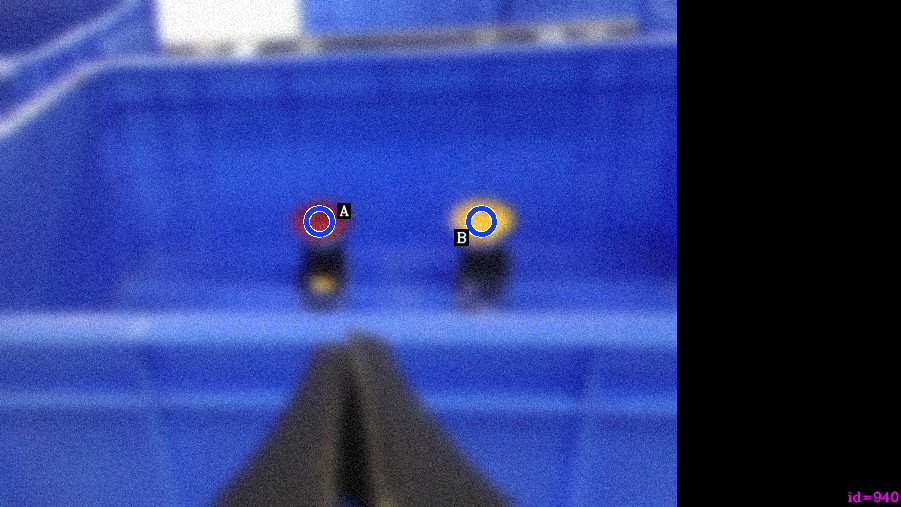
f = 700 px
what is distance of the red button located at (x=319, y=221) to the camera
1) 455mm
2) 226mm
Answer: 1
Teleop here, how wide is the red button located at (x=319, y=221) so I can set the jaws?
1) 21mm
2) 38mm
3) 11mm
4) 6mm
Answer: 2
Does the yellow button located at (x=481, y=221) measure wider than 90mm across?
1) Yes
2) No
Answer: 2
